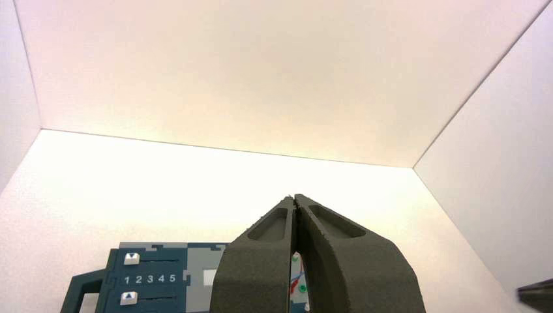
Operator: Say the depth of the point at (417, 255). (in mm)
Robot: approximately 717mm
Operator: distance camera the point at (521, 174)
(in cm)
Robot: approximately 68.6cm
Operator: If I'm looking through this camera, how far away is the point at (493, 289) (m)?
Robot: approximately 0.708m
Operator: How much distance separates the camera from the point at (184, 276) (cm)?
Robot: approximately 41.8cm
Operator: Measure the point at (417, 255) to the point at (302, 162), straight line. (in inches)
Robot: approximately 15.4in
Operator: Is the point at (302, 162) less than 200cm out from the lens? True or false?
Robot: true
